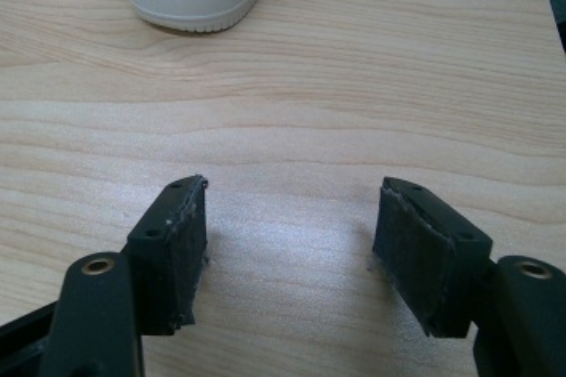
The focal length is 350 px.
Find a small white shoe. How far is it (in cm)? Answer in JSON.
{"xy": [215, 16], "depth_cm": 15.3}
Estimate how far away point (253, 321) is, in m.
0.10
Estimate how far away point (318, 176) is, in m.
0.12
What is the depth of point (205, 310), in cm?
10.0
